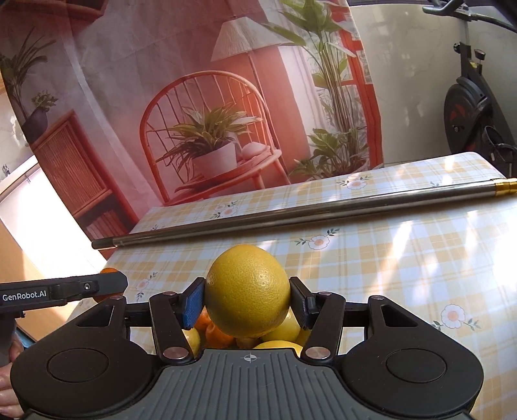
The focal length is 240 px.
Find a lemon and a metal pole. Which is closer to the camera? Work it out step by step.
Lemon: pixel (246, 286), depth ≈ 11.2 cm
Metal pole: pixel (390, 202), depth ≈ 31.8 cm
Compare the depths: 11.2 < 31.8
Closer to the camera: lemon
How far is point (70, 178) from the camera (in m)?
0.597
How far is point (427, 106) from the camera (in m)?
0.977
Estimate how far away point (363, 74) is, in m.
0.734
